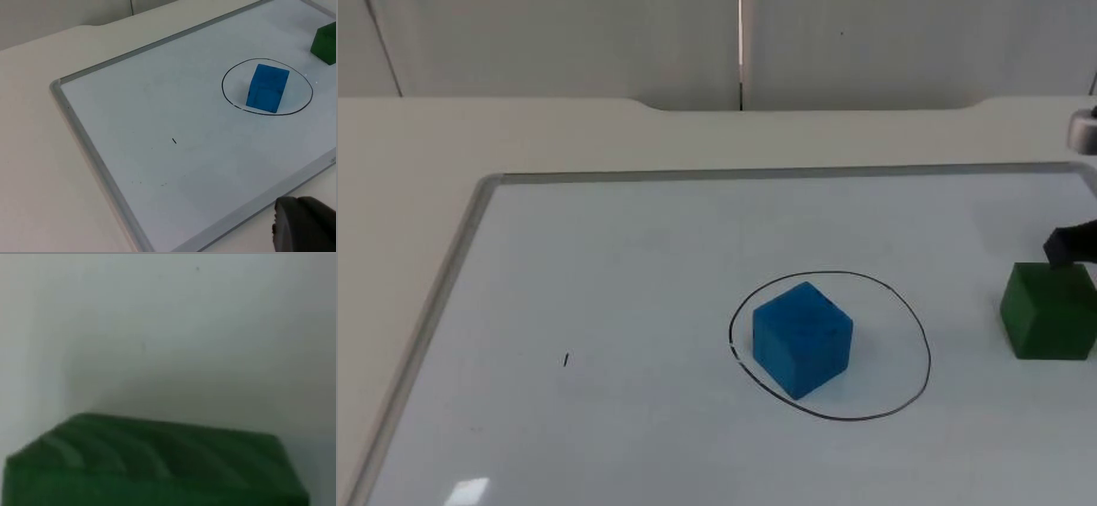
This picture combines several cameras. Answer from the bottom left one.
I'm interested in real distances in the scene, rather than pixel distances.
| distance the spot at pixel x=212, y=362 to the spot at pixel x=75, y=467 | 5.7 cm |
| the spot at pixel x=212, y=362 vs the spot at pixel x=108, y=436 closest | The spot at pixel x=108, y=436 |
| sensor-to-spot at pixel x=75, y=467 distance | 8.7 cm |
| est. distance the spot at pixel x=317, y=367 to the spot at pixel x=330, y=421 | 1.3 cm |
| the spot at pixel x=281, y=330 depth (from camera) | 13.3 cm |
